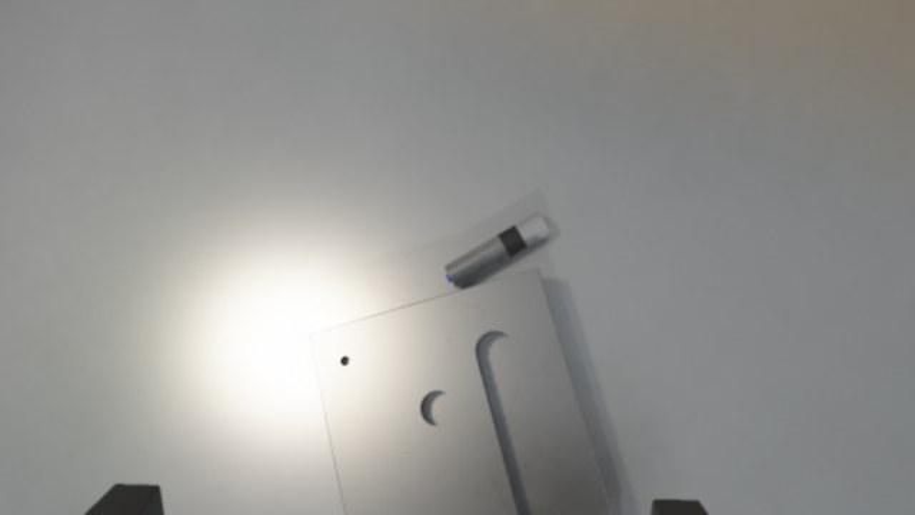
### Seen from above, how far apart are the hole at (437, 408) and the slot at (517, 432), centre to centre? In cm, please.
3

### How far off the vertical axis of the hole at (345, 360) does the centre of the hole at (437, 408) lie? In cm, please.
4

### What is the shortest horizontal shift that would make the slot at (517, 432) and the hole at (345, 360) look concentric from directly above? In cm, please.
7

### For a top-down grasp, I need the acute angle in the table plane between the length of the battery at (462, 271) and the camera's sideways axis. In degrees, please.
29

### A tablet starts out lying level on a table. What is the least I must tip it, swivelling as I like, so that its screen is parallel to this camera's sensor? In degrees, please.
16

